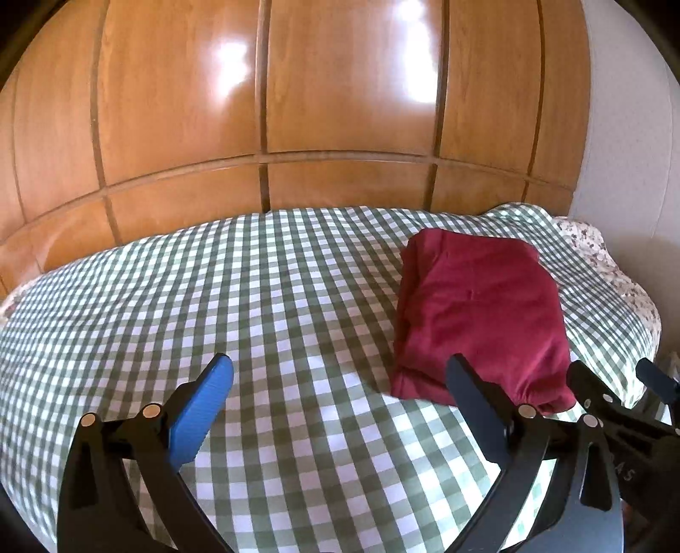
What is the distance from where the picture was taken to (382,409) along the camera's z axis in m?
0.216

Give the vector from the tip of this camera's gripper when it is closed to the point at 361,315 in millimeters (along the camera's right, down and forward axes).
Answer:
(27, 2, 185)

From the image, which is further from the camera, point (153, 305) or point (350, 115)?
point (350, 115)

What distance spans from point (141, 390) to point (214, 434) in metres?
0.111

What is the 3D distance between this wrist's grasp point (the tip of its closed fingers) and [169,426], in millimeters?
89

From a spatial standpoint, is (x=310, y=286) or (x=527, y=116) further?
(x=527, y=116)

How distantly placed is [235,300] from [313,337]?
0.424 ft

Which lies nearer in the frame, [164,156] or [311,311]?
[311,311]

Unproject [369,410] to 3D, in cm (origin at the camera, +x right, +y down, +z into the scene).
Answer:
(2.7, 11.2, 21.5)

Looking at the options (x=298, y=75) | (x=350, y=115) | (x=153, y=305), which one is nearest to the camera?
(x=153, y=305)

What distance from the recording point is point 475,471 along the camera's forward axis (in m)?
0.161

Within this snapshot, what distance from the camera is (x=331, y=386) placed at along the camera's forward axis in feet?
0.776

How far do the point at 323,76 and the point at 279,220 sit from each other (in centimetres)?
31.8

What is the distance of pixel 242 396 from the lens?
0.224 m

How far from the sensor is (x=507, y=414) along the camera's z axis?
62 millimetres

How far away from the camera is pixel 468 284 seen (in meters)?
0.263

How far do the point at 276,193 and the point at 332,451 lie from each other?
501 mm

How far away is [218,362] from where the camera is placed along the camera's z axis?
9.6 centimetres

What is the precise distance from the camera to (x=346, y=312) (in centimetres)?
31.9

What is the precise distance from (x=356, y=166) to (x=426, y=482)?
1.869ft

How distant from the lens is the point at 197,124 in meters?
0.397

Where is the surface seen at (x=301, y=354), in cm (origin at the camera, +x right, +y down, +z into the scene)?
(-3.9, 7.3, 26.7)

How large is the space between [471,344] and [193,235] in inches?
20.22

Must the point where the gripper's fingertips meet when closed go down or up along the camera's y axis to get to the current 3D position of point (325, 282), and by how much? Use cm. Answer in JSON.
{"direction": "up", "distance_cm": 3.9}

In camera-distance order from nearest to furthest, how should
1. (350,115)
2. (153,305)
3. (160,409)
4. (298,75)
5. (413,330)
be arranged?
(160,409)
(413,330)
(153,305)
(298,75)
(350,115)

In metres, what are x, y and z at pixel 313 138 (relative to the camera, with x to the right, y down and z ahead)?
(-0.052, -0.303, 0.480)

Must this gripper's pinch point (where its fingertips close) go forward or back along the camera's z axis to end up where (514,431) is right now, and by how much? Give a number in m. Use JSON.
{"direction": "back", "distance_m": 0.074}
